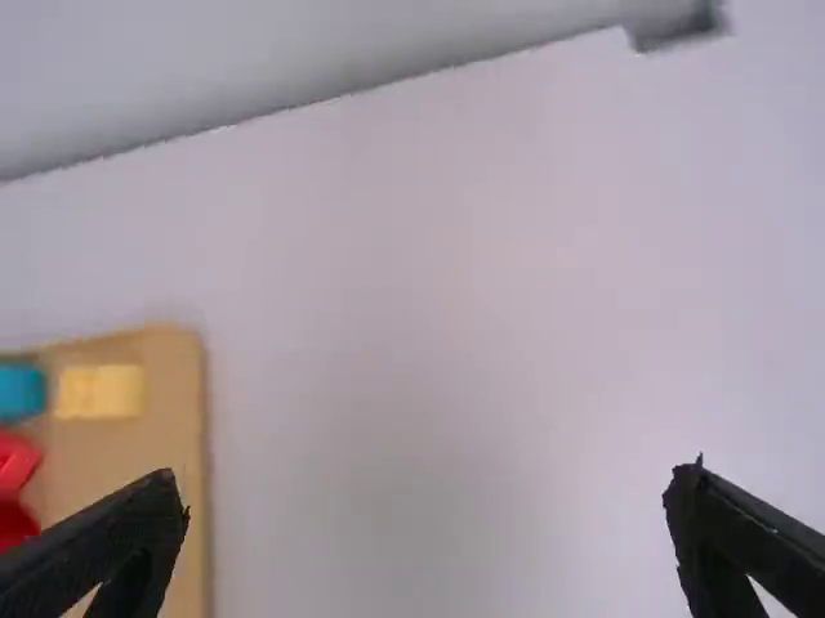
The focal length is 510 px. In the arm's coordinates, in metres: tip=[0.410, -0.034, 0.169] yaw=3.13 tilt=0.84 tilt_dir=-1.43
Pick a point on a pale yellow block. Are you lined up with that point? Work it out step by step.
Pale yellow block: at (102, 390)
Going straight down, the gripper lands at: (486, 504)
Offset right in the picture ≈ -0.238 m
Offset up in the picture ≈ 0.068 m
Picture right, in the arm's axes = (cos(yaw), sin(yaw)) = (cos(3.13), sin(3.13)) = (-1.000, 0.012)
Picture up, in the arm's axes = (-sin(yaw), cos(yaw)) = (-0.012, -1.000)
Move = offset right × picture right + offset up × picture up = -0.238 × (-1.000, 0.012) + 0.068 × (-0.012, -1.000) = (0.237, -0.071) m
New position = tip + move = (0.410, -0.034) + (0.237, -0.071) = (0.647, -0.105) m
Distance to move = √(0.237² + (-0.071)²) = 0.247 m
Lined up (within 0.02 m)? 0.247 ≥ 0.02, so no
